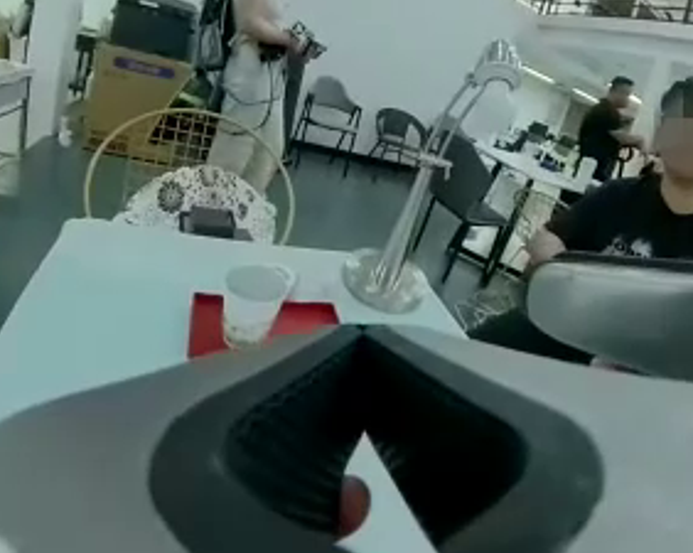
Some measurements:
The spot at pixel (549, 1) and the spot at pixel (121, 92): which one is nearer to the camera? spot at pixel (121, 92)
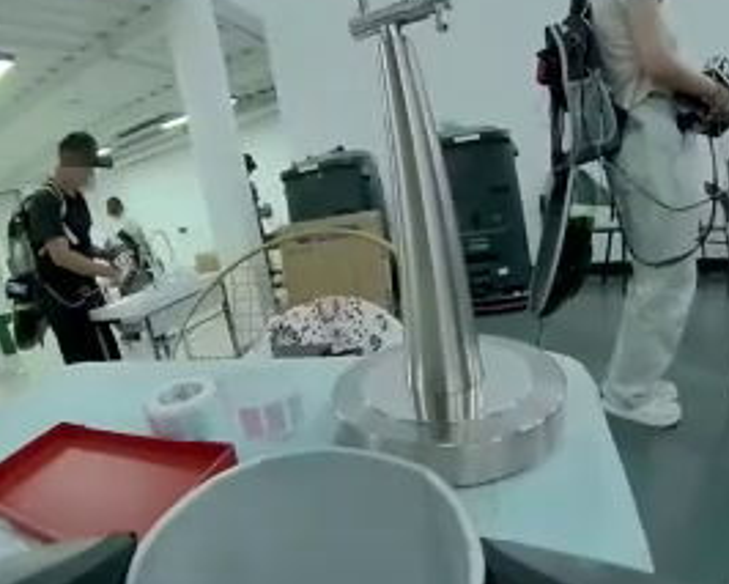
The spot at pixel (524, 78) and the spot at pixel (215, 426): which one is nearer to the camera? spot at pixel (215, 426)
